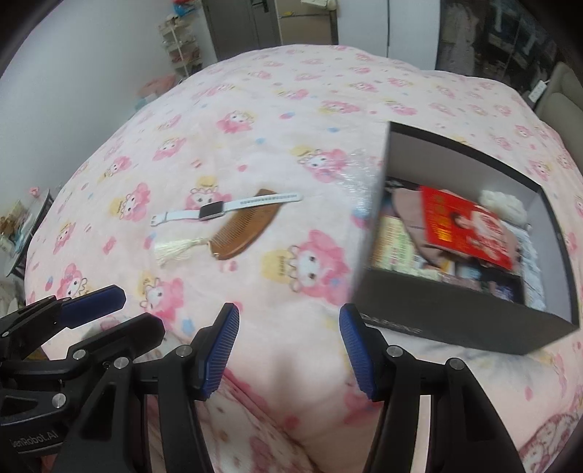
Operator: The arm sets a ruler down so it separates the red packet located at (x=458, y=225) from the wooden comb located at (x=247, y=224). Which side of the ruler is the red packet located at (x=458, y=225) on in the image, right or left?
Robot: Right
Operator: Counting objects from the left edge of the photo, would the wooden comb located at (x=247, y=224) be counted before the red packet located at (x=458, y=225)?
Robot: Yes
